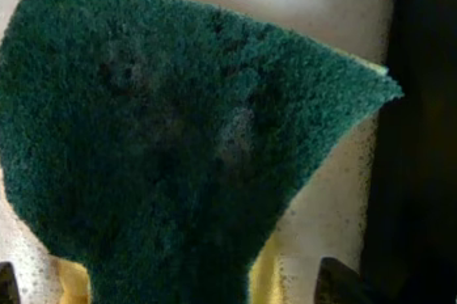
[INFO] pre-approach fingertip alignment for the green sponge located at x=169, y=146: right: 0 centimetres, up: 4 centimetres
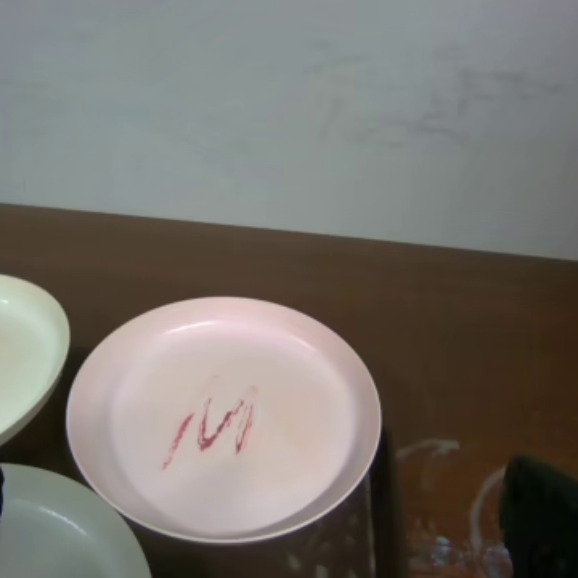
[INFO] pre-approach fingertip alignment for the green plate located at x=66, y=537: left: 9 centimetres, down: 15 centimetres
